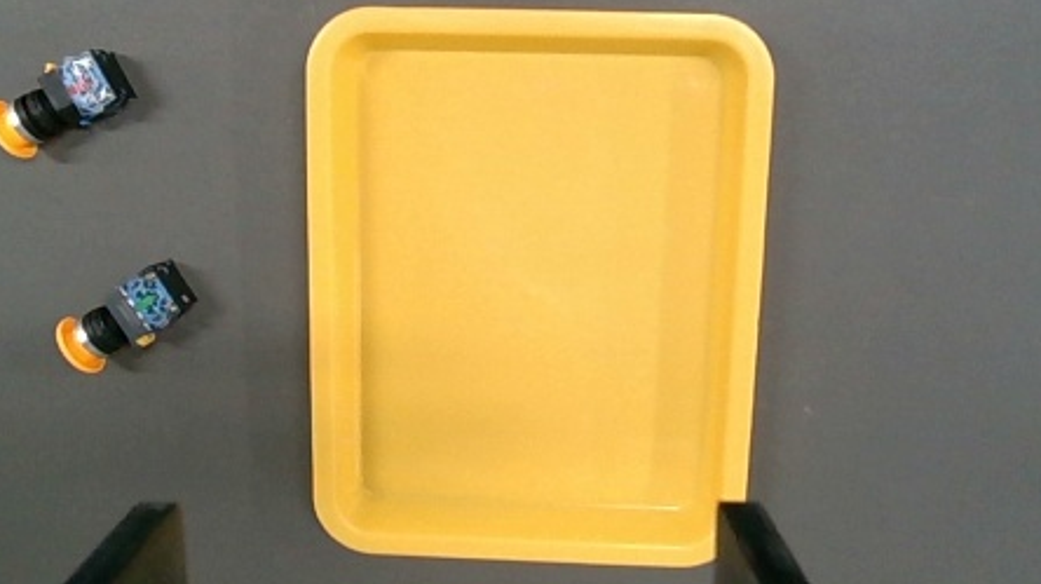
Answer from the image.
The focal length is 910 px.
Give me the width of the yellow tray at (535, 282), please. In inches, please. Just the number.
10.5
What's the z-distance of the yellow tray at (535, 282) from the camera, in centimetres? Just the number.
56.0
